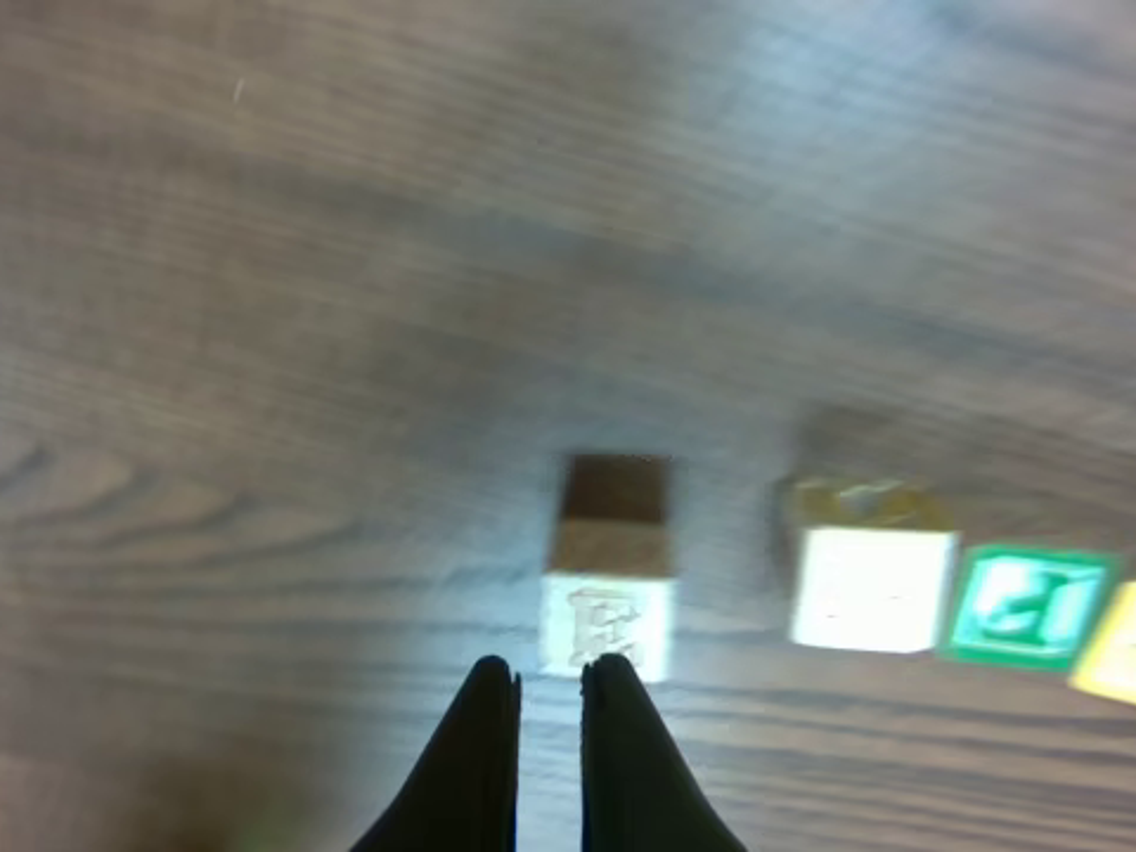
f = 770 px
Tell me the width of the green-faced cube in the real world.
Approx. 3.0 centimeters.

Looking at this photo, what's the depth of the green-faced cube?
Approx. 16.6 centimeters.

